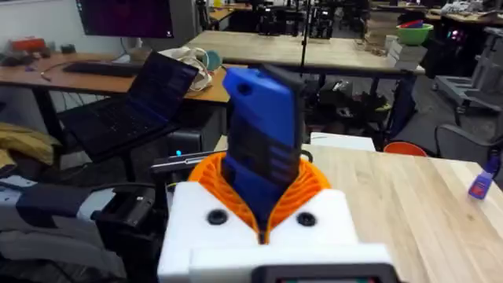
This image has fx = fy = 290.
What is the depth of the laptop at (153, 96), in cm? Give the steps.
Actual size ~ 40.7 cm
Edges: (82, 145), (195, 68)
Apparent size = sqrt((195 - 82)**2 + (145 - 68)**2) = 137 px
Depth = focal length * actual size / apparent size = 290 * 40.7 / 137 = 86.2 cm
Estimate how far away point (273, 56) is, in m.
2.178
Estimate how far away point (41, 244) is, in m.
0.398
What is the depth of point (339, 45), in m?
2.638
